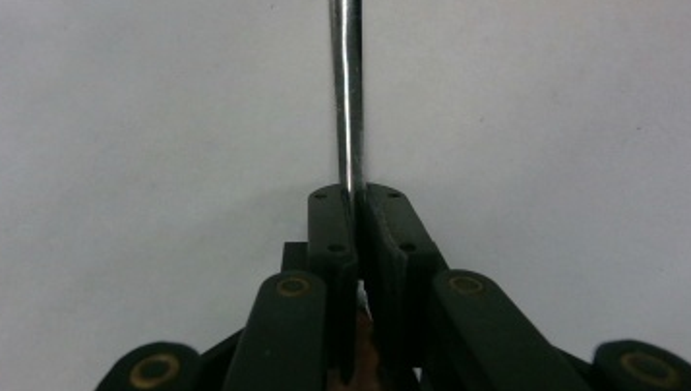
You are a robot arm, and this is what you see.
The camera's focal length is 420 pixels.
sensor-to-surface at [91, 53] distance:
0.11 metres.
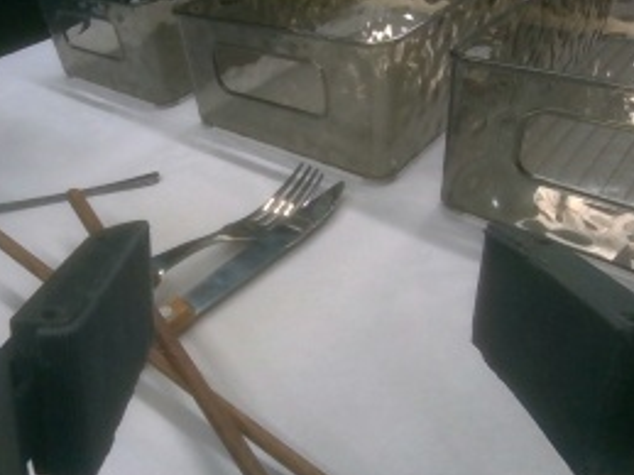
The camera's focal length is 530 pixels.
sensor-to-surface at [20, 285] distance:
0.24 metres.
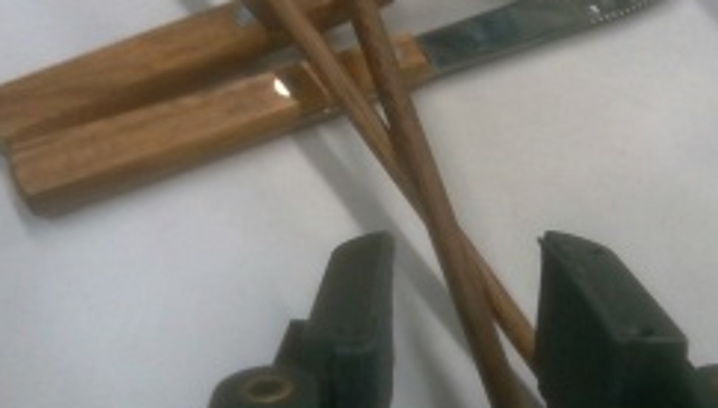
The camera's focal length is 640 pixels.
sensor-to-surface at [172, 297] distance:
0.14 metres.
